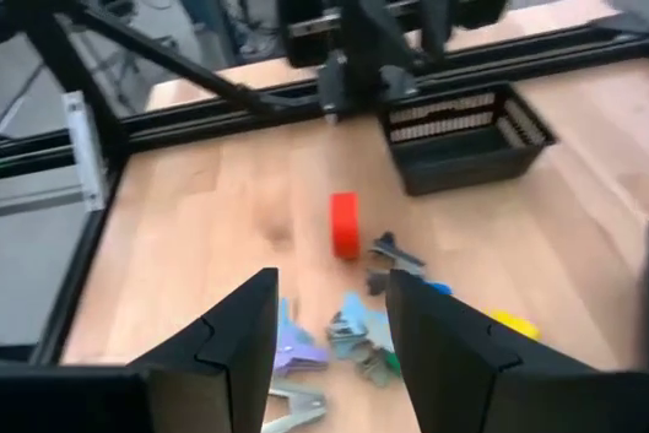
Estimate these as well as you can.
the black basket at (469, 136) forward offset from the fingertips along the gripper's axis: 38 cm.
